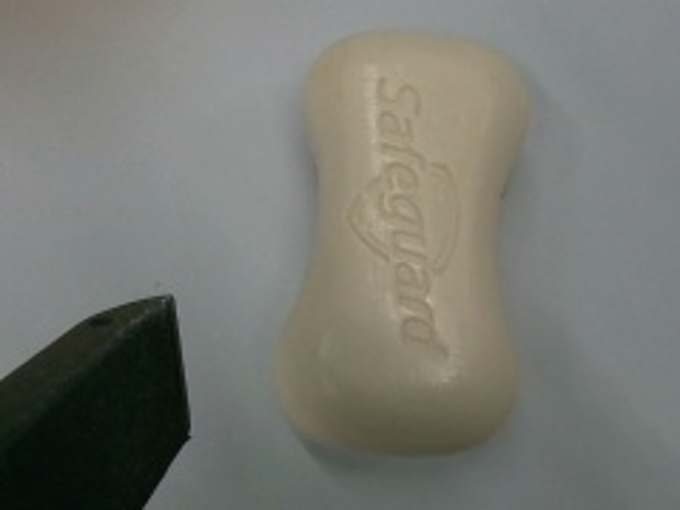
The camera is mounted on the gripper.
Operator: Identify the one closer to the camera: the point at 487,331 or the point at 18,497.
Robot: The point at 18,497
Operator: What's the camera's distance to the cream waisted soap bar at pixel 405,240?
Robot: About 4.9 inches
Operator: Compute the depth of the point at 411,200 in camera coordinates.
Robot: About 4.9 inches
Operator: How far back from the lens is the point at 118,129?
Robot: About 6.4 inches
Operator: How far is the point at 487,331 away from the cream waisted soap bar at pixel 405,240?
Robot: About 1.0 inches
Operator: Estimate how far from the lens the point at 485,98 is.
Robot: About 5.2 inches
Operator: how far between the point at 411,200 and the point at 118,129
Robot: About 3.2 inches
